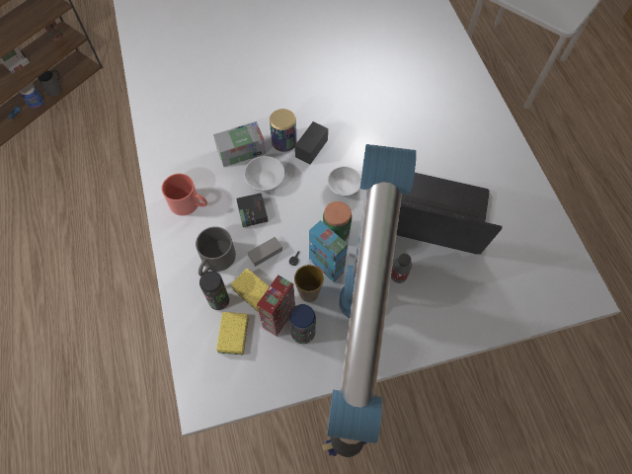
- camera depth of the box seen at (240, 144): 1.50m
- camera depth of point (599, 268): 2.19m
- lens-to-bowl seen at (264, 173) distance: 1.54m
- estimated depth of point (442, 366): 2.01m
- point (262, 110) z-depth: 1.64m
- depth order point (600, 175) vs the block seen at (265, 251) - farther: point (600, 175)
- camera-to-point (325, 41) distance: 1.77m
